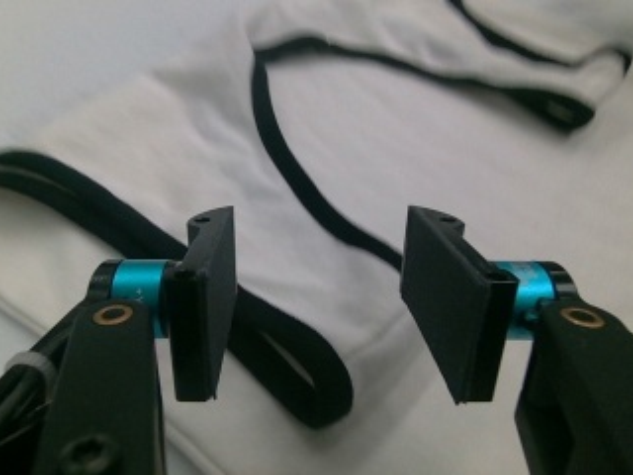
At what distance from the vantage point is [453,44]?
269 millimetres

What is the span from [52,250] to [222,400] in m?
0.074

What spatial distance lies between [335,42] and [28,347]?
0.716ft

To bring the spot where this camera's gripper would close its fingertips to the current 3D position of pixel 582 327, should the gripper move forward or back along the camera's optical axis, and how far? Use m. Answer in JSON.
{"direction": "back", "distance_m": 0.043}

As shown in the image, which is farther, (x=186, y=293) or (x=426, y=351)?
(x=426, y=351)

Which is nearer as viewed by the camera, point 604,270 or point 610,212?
point 604,270

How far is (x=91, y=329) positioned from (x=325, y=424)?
0.075m

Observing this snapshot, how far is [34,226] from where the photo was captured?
0.136m

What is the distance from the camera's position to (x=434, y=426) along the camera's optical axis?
0.120 metres

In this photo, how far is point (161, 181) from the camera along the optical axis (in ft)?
0.521

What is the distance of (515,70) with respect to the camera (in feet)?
0.850

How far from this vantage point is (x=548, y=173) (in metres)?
0.203

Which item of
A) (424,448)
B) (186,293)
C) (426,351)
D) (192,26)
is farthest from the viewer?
(192,26)

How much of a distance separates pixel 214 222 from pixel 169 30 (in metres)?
0.184

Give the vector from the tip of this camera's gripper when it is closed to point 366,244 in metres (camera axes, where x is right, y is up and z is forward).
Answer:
(0.017, 0.004, 0.044)

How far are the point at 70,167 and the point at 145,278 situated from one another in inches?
4.27

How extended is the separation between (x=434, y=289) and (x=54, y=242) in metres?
0.119

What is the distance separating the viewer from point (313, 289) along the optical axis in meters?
0.141

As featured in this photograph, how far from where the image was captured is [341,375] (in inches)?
4.80

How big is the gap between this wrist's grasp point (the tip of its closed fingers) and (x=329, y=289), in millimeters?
31

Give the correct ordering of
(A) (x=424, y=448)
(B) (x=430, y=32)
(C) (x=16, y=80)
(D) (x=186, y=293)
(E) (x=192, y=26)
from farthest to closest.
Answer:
(B) (x=430, y=32) > (E) (x=192, y=26) > (C) (x=16, y=80) > (A) (x=424, y=448) > (D) (x=186, y=293)

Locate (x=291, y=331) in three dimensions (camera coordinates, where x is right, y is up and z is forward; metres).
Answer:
(-0.008, -0.028, 0.127)

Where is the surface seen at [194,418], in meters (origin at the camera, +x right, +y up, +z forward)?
(-0.032, -0.048, 0.110)

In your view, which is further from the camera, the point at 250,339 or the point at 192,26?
the point at 192,26

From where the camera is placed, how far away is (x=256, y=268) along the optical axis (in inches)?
5.60

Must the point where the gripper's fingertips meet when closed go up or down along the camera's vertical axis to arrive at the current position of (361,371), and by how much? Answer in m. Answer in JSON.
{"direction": "down", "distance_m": 0.033}

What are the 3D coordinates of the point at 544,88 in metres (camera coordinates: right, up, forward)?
(0.125, 0.082, 0.245)
